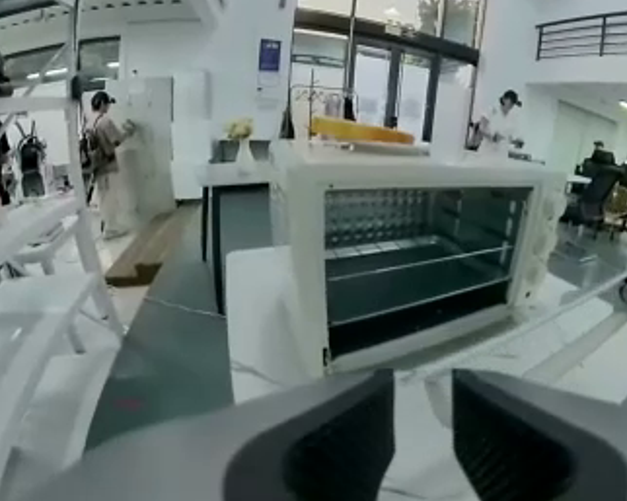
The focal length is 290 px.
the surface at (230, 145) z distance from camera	4.10 m
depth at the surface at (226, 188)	1.59 m
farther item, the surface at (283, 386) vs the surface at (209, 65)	the surface at (209, 65)
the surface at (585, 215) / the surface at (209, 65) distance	4.76 m
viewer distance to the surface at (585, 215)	1.81 m
